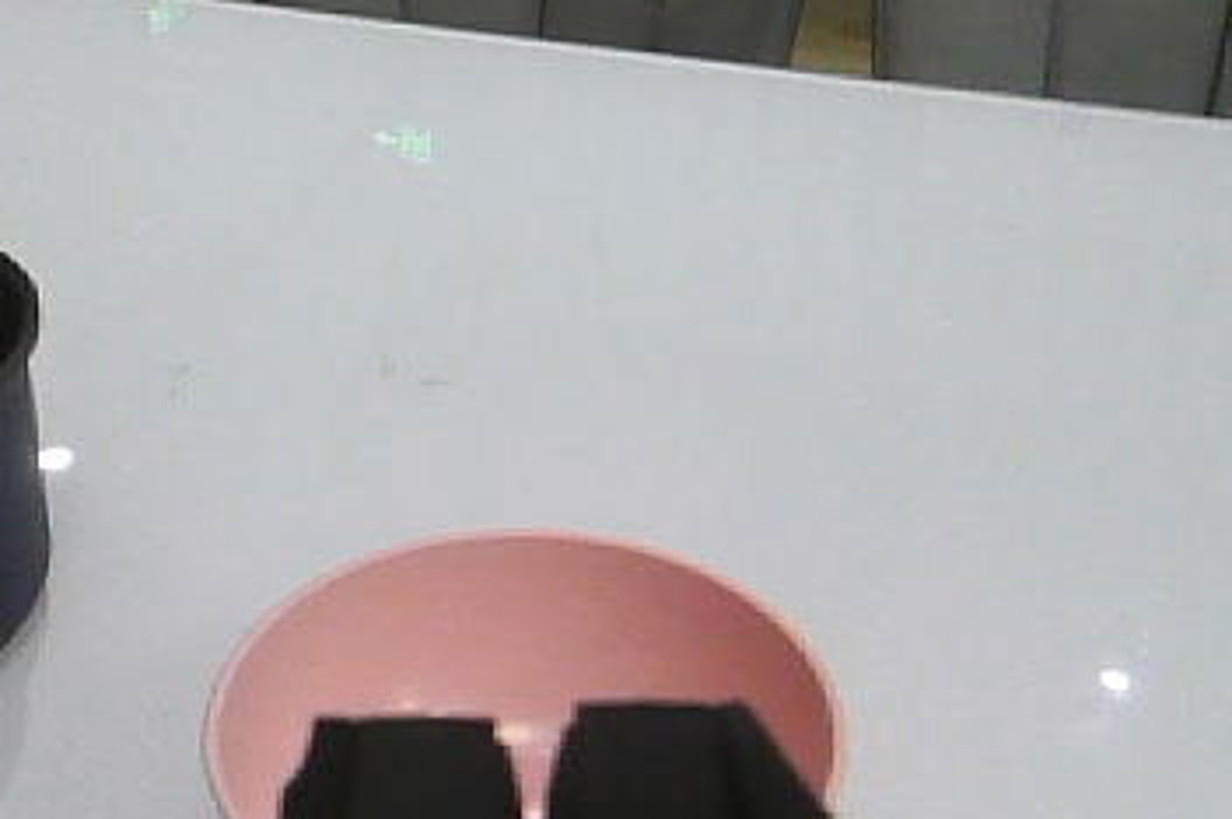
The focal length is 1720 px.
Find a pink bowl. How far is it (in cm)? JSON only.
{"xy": [516, 628], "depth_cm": 42.8}
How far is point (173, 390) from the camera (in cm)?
61.0
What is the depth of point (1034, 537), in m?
0.535
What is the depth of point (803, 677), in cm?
38.6
